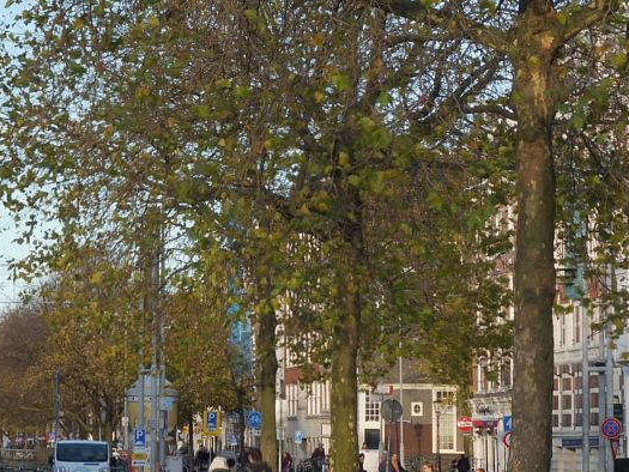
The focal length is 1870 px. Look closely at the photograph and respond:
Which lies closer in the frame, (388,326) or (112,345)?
(112,345)

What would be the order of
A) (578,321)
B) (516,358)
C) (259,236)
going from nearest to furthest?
1. (516,358)
2. (259,236)
3. (578,321)

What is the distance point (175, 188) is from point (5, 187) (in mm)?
4395

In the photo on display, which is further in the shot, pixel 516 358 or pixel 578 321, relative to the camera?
pixel 578 321

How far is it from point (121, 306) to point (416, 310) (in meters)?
4.62

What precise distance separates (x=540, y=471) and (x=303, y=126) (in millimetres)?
4901

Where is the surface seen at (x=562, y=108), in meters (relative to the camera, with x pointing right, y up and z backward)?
(2.66, 1.37, -20.33)

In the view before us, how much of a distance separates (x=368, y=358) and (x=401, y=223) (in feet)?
44.3

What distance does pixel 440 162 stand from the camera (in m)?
25.2

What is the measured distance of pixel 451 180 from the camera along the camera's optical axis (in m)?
26.9

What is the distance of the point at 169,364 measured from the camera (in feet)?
124

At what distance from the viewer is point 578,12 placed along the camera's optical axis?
17.8 meters

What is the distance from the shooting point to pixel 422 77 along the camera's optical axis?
77.2 feet

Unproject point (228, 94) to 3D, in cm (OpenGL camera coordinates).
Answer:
(-96, 159, -2094)

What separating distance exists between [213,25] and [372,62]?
1.92m

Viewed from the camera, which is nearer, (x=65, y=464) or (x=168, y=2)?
(x=168, y=2)

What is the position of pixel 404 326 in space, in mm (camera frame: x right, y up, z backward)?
(1682, -1698, -35294)

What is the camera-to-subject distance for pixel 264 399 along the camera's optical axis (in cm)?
3926

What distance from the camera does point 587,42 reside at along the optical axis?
20.9m

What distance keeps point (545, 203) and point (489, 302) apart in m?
16.3

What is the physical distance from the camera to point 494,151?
2328 cm

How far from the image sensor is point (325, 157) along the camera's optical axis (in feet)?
70.9

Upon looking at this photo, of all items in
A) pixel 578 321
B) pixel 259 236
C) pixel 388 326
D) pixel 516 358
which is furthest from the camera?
pixel 578 321
